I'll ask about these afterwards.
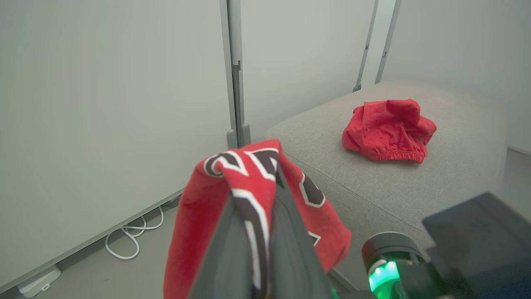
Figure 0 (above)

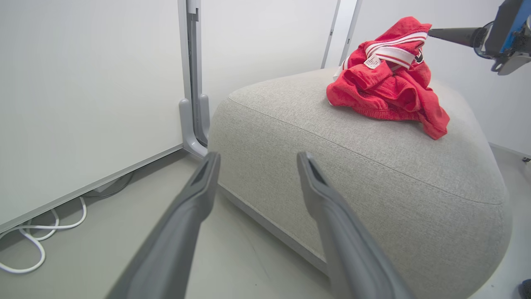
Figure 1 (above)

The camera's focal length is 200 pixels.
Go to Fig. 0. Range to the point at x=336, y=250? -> 168 mm
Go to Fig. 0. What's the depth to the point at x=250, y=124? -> 904 mm
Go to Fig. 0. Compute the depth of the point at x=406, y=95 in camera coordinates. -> 773 mm
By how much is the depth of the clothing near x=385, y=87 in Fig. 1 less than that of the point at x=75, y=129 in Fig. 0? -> 137 mm
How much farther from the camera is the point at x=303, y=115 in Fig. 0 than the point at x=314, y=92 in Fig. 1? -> 230 mm
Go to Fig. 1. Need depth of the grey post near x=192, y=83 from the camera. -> 675 mm
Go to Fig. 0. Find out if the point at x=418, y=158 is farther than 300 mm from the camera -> yes
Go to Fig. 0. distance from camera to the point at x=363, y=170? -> 425 mm
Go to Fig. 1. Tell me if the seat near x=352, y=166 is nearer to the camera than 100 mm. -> no
